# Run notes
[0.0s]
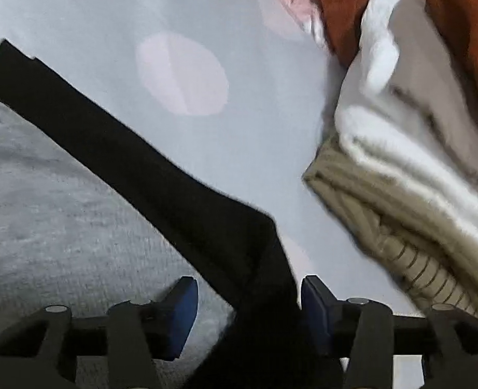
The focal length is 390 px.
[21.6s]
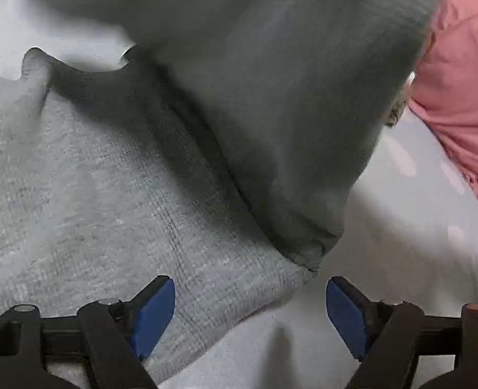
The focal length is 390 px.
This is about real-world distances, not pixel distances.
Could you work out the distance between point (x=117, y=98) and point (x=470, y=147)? about 631mm
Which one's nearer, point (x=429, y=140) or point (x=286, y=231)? point (x=286, y=231)
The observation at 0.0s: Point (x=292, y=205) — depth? about 245mm
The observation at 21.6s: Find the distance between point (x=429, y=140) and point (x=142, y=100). about 549mm
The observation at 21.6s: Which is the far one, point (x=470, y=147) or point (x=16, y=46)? point (x=470, y=147)
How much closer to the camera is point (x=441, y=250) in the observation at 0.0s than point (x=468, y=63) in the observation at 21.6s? 346mm
